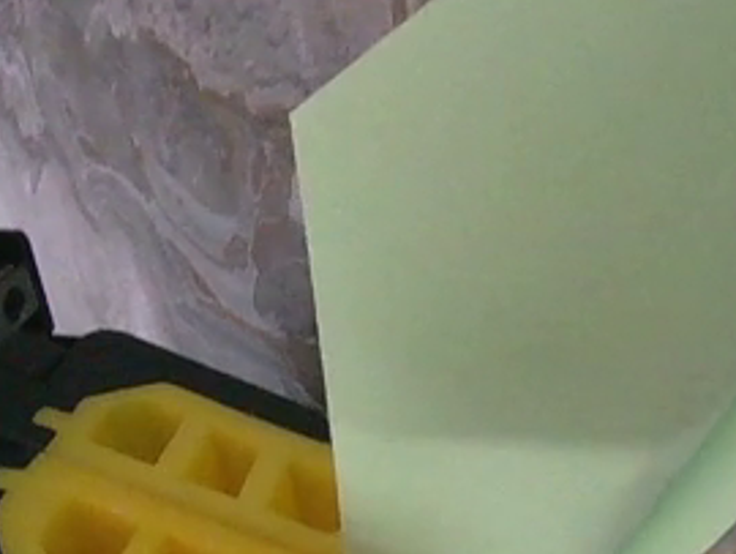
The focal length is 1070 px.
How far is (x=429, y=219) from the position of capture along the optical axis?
3.92 inches

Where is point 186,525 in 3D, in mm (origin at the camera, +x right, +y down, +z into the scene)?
(-22, 30, 134)

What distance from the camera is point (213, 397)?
15.5 cm

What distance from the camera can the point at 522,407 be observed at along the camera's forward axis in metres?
0.110

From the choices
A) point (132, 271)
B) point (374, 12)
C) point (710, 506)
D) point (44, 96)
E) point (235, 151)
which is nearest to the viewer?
point (710, 506)

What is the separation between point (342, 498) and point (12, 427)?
45mm

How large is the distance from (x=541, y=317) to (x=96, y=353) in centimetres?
7.7

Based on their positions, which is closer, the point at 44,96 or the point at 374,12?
the point at 374,12

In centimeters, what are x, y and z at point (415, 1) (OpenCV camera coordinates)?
(0.7, -3.9, 14.8)

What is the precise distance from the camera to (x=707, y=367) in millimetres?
102

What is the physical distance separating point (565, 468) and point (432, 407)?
0.61 inches

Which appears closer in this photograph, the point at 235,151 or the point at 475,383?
the point at 475,383

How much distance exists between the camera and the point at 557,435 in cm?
11.1

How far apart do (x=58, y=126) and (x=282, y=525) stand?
6.09 inches

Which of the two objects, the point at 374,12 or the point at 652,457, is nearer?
the point at 652,457

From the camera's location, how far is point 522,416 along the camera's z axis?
0.110 m

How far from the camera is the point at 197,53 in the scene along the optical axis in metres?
0.201

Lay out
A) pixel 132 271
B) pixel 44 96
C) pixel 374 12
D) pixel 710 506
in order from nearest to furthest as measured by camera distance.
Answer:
1. pixel 710 506
2. pixel 374 12
3. pixel 132 271
4. pixel 44 96

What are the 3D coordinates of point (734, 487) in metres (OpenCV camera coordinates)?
(0.041, 0.023, 0.116)

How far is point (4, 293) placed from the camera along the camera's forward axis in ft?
0.592

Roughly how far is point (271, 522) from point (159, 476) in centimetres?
1.6

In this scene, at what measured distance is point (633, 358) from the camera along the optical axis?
103 millimetres

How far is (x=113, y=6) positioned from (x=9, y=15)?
63 millimetres
